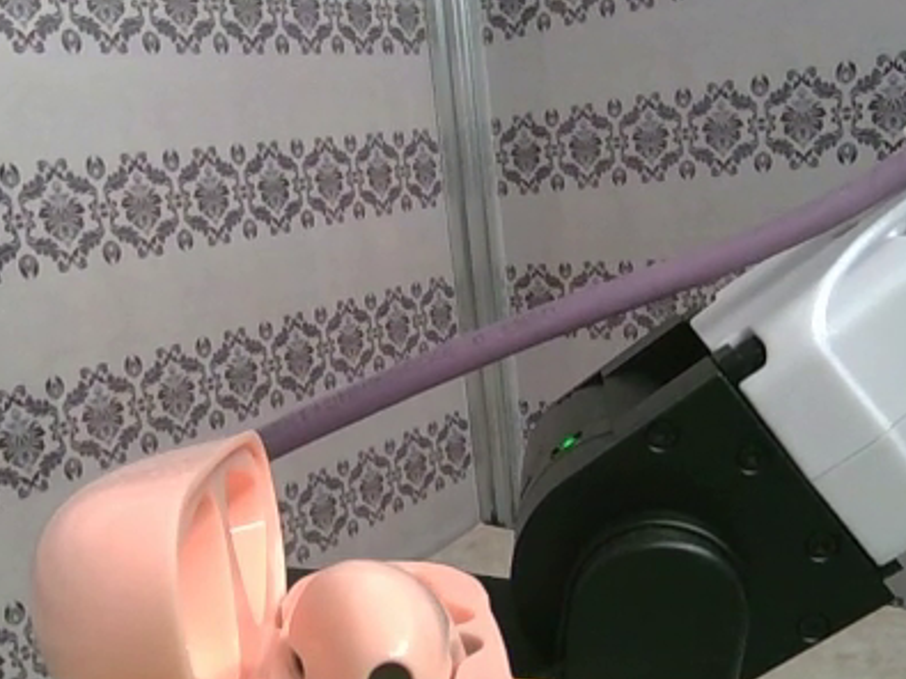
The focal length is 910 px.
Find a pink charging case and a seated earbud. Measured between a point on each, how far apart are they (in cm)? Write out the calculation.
Pink charging case: pixel (166, 611), depth ≈ 6.4 cm
Seated earbud: pixel (377, 650), depth ≈ 6.4 cm
Difference in the image plane ≈ 1.5 cm
Depth difference = 6.4 - 6.4 = 0.0 cm
Straight-line distance = √(difference in the image plane² + depth difference²) = √(1.5² + 0.0²) = 1.5 cm
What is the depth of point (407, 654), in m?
0.064
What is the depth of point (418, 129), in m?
0.816
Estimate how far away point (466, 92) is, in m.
0.818
